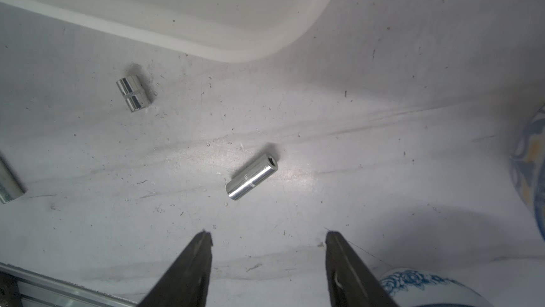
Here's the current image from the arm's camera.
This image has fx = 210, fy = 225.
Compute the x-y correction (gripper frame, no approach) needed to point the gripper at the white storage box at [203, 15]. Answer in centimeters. Move the gripper 5.1 centimeters left and 8.4 centimeters up.
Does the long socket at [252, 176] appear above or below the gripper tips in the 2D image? The long socket at [252, 176] appears above the gripper tips in the 2D image.
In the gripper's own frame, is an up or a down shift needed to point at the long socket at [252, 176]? For pointing at the long socket at [252, 176], the required vertical shift in the end effector's frame is down.
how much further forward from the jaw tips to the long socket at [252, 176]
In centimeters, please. 8.1 centimeters ahead.
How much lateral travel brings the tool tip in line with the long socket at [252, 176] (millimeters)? My estimate is 16 millimeters left.
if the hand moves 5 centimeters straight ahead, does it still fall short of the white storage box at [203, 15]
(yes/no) Yes
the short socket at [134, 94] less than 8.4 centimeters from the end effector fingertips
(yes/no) No
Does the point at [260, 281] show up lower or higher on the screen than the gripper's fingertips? In the camera image, the point at [260, 281] appears lower than the gripper's fingertips.
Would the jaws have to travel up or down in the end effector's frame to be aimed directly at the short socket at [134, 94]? In the gripper frame, the vertical direction toward the short socket at [134, 94] is up.
